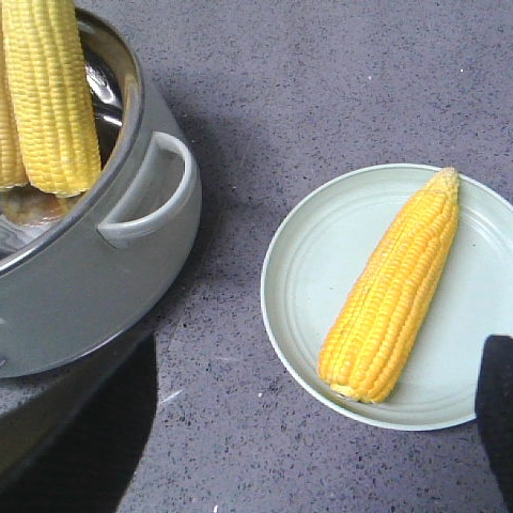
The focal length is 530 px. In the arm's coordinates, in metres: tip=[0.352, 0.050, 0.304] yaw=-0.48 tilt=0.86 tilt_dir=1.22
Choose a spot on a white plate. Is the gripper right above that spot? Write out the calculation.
White plate: at (496, 289)
Where the gripper would land: (369, 467)
Gap right in the image ~ 0.092 m
Gap up in the image ~ 0.113 m
Image right, in the arm's axes = (cos(yaw), sin(yaw)) = (cos(-0.48), sin(-0.48)) = (0.887, -0.462)
Image up, in the arm's axes = (-sin(yaw), cos(yaw)) = (0.462, 0.887)
Move = gap right * image right + gap up * image up = 0.092 * (0.887, -0.462) + 0.113 * (0.462, 0.887) = (0.134, 0.058) m
New position = tip + move = (0.352, 0.050) + (0.134, 0.058) = (0.486, 0.108) m
Distance to move = sqrt(0.134**2 + 0.058**2) = 0.146 m
Lined up (within 0.02 m)? 0.146 >= 0.02, so no
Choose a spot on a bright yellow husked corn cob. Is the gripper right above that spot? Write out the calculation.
Bright yellow husked corn cob: at (372, 336)
Where the gripper would land: (369, 467)
Gap right in the image ~ 0.006 m
Gap up in the image ~ 0.069 m
Image right, in the arm's axes = (cos(yaw), sin(yaw)) = (cos(-0.48), sin(-0.48)) = (0.887, -0.462)
Image up, in the arm's axes = (-sin(yaw), cos(yaw)) = (0.462, 0.887)
Move = gap right * image right + gap up * image up = 0.006 * (0.887, -0.462) + 0.069 * (0.462, 0.887) = (0.037, 0.058) m
New position = tip + move = (0.352, 0.050) + (0.037, 0.058) = (0.389, 0.108) m
Distance to move = sqrt(0.037**2 + 0.058**2) = 0.069 m
Lined up (within 0.02 m)? 0.069 >= 0.02, so no
